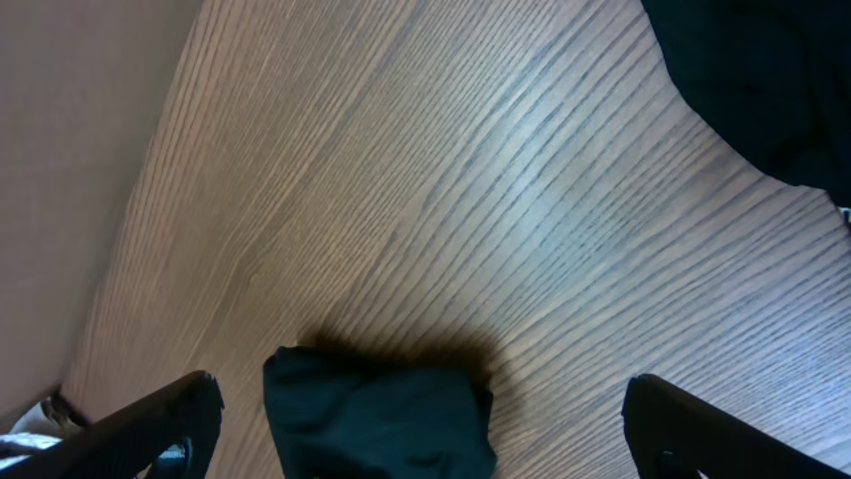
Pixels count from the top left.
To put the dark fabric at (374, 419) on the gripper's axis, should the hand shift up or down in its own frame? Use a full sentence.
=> For pointing at the dark fabric at (374, 419), the required vertical shift in gripper coordinates is down.
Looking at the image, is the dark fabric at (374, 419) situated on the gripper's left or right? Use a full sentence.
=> With the gripper as reference, the dark fabric at (374, 419) sits to the left.
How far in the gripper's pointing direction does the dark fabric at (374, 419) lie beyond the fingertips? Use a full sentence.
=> In the pointing direction, the distance still to close between the jaws and the dark fabric at (374, 419) is 6.5 inches.
